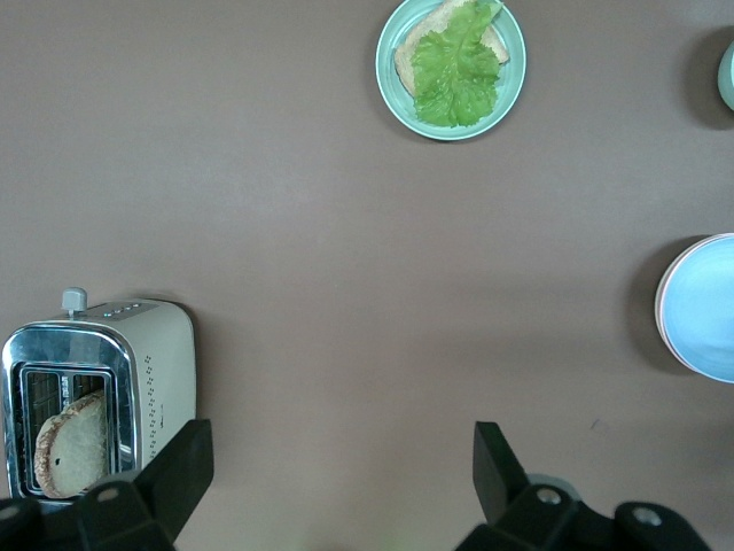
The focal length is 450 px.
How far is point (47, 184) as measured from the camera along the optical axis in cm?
63.7

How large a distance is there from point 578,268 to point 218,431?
1.936ft

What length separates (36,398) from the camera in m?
0.491

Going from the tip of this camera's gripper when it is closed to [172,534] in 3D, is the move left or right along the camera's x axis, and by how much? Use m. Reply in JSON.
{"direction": "left", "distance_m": 0.045}

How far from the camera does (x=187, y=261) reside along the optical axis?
25.50 inches

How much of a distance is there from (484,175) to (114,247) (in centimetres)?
54.6

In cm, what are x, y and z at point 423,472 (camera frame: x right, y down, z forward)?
(8.2, 29.5, 68.1)

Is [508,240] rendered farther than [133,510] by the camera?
Yes

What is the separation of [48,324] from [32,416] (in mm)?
105

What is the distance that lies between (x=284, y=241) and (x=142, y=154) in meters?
0.237

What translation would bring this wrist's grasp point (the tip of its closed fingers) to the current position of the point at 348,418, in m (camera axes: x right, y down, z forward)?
(-0.024, 0.146, 0.508)

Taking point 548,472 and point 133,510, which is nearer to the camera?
point 133,510

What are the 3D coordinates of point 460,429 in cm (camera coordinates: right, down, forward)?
(13.6, 22.6, 67.1)

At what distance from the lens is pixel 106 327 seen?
19.34 inches

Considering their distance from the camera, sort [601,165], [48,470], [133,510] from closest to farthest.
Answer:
[133,510] < [48,470] < [601,165]

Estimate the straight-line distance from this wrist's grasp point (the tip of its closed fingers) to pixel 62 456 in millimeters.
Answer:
443

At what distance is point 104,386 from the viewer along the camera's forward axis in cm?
48.9

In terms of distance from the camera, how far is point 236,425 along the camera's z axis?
678 mm

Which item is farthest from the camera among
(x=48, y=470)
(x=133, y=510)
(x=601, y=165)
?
(x=601, y=165)

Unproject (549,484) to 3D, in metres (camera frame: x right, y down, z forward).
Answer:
(0.045, 0.051, 0.110)

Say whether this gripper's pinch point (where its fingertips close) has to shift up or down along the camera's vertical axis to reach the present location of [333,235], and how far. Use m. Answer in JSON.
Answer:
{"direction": "up", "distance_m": 0.126}

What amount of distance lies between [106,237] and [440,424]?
56.8 centimetres

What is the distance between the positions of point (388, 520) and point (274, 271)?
0.426 meters

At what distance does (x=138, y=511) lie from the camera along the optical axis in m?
0.103

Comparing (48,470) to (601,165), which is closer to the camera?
(48,470)

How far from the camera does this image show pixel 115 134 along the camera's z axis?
627 mm

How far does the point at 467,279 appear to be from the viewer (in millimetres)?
642
